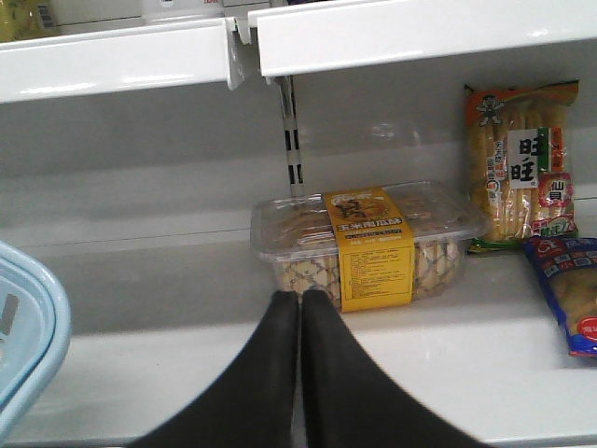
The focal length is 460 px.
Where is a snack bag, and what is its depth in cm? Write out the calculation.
Pixel: (519, 175)
Edge pixels: (521, 89), (527, 237)
Size in pixels = √((527 - 521)² + (237 - 89)²) = 148 px
Physical size ≈ 17.7 cm
Depth = focal length · physical size / size in pixels = 460 · 17.7 / 148 = 55.0 cm
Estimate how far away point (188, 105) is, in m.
0.609
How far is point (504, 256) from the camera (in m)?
0.559
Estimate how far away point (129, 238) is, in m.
0.695
